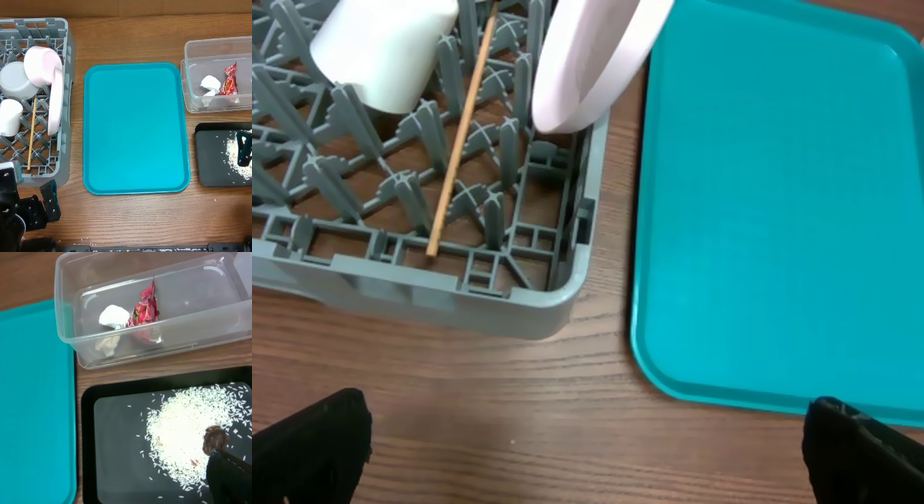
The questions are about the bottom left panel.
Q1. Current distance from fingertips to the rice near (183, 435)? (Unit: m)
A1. 0.281 meters

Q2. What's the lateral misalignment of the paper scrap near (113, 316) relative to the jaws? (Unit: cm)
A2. 2.7 centimeters right

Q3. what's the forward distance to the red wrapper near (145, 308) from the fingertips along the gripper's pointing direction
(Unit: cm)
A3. 33.9 centimeters

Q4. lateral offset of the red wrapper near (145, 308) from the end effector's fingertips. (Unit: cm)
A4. 8.1 centimeters right

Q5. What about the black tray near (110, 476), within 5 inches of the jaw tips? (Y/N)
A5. N

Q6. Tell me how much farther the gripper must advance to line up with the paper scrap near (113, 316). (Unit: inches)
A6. 13.8 inches

